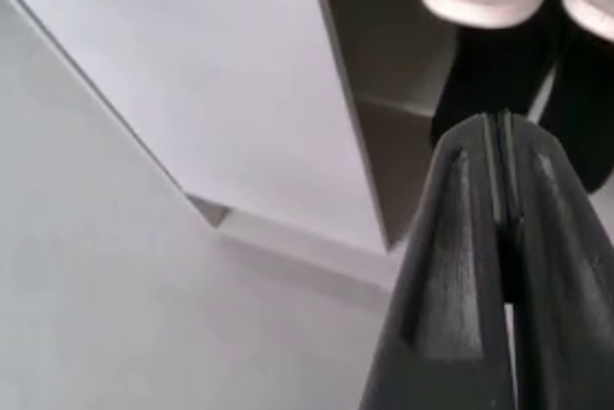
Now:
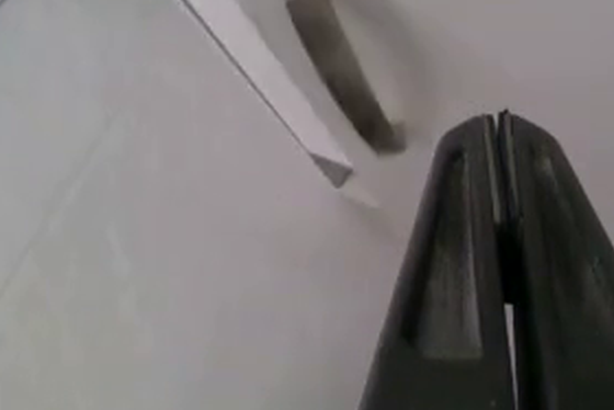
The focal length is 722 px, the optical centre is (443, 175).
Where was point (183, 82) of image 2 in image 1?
[37, 123]
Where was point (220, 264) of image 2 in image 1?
[90, 313]
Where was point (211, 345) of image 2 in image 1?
[84, 400]
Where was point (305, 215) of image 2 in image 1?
[182, 258]
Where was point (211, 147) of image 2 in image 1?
[73, 191]
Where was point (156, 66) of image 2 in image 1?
[6, 107]
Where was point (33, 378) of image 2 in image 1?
out of view
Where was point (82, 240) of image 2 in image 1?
out of view
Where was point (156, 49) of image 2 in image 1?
[5, 88]
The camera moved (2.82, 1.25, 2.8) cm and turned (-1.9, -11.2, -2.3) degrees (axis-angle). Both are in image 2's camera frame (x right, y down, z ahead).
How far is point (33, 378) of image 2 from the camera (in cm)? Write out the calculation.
Same point in image 1: out of view, so can't triangulate
Depth ≈ 95.6 cm
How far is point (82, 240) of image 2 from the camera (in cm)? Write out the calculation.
Same point in image 1: out of view, so can't triangulate
Depth ≈ 102.8 cm
